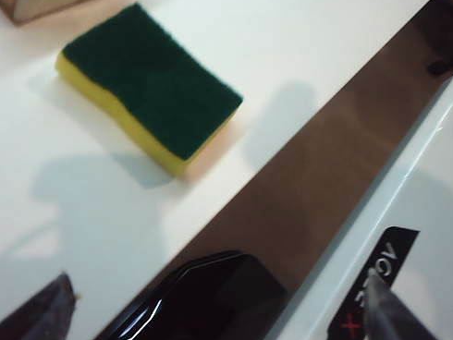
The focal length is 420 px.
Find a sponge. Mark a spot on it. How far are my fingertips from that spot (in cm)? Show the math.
Where the fingertips would meet: pixel (217, 290), depth ≈ 9.5 cm
Sponge: pixel (126, 63), depth ≈ 27.1 cm
Forward = object depth - fingertip depth = 27.1 - 9.5 = 17.6 cm
Right of the fingertips ≈ -7.6 cm
Down from the fingertips ≈ -7.6 cm
Straight-line distance = sqrt(forward^2 + right^2 + down^2) = sqrt(17.6^2 + (-7.6)^2 + (-7.6)^2) = 20.6 cm
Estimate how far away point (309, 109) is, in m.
0.366
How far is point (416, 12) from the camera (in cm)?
51.9
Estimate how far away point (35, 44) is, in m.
0.276
